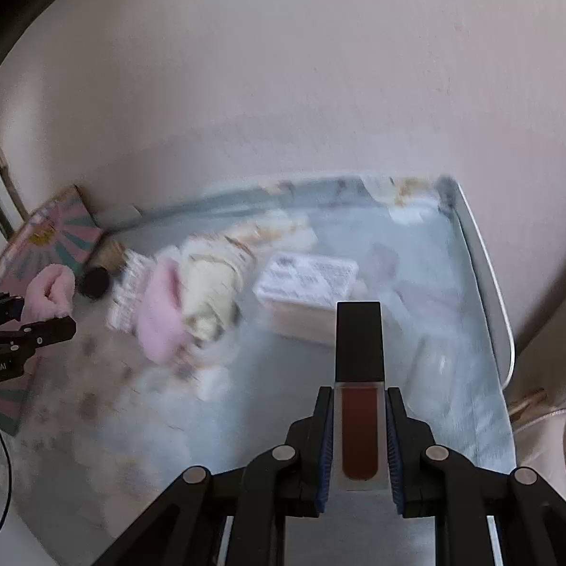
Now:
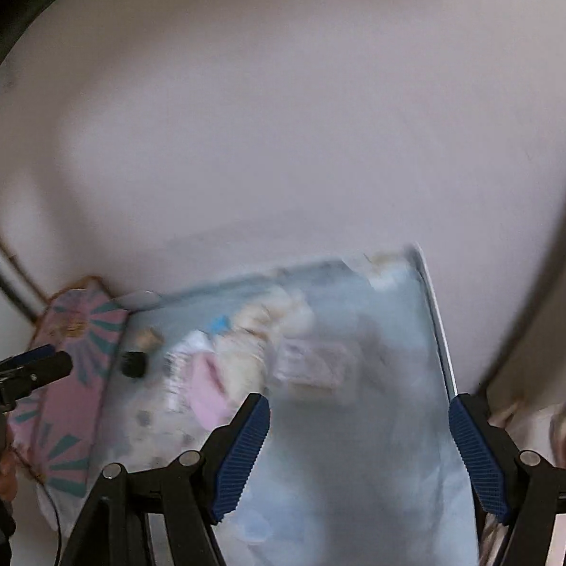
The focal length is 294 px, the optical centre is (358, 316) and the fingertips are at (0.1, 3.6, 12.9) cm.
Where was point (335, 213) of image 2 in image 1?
[363, 122]
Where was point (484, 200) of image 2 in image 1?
[534, 143]
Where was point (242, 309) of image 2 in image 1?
[230, 229]
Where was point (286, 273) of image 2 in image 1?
[291, 188]
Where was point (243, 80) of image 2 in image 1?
out of view
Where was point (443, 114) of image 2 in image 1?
[501, 36]
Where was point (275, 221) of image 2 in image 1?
[290, 122]
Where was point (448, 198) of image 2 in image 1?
[496, 131]
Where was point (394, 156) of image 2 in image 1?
[442, 68]
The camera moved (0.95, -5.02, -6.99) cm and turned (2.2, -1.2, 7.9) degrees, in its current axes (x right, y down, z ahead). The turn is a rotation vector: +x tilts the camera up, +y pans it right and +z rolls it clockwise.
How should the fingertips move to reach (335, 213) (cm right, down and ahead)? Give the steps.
Match in image 1: (363, 122)
Lens distortion: too large to triangulate
Depth ≈ 28.3 cm
Right of the camera ≈ -2.3 cm
Down from the camera ≈ -10.4 cm
Offset = (right, down, depth) − fingertips = (-2.3, -10.4, 28.3) − (0.1, 3.6, 12.9) = (-2.4, -14.0, 15.4) cm
Between the fingers? no
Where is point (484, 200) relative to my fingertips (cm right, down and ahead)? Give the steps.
Match in image 1: (534, 143)
Lens distortion: too large to triangulate
Depth ≈ 27.6 cm
Right of the camera ≈ 13.5 cm
Down from the camera ≈ -12.4 cm
Offset = (right, down, depth) − fingertips = (13.5, -12.4, 27.6) − (0.1, 3.6, 12.9) = (13.4, -16.0, 14.7) cm
Between the fingers? no
